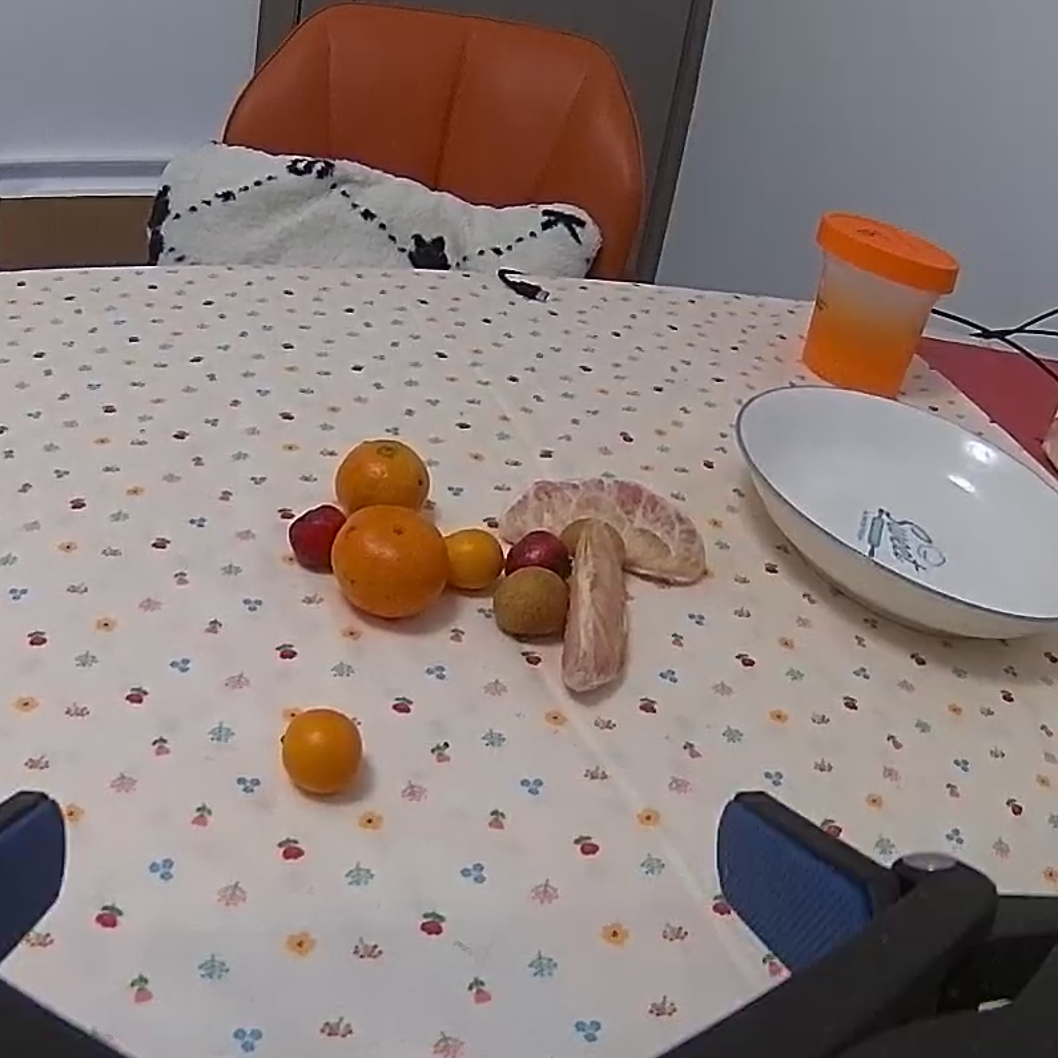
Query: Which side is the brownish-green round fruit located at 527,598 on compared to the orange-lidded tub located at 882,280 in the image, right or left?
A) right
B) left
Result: B
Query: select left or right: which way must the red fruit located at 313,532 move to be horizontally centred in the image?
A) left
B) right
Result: B
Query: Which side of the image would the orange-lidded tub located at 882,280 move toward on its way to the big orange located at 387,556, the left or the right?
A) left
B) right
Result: A
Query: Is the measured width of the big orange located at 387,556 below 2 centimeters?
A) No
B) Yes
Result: A
